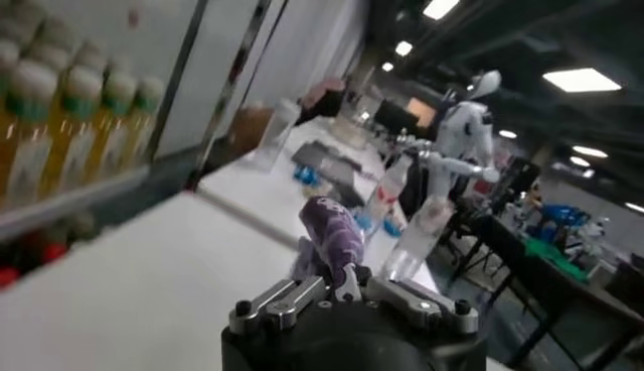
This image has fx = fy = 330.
### What distance separates the spot at pixel (180, 264) from the camera? (Unit: mm) Tell me briefly.
The depth is 432mm.

### Checking: how far is the spot at pixel (607, 301) from my camera right now? (Unit: mm) Tell me briefly.
The spot at pixel (607, 301) sits about 1947mm away.

### The spot at pixel (32, 355) or the spot at pixel (234, 221): which one is nearer the camera? Tell me briefly.
It looks like the spot at pixel (32, 355) is nearer.

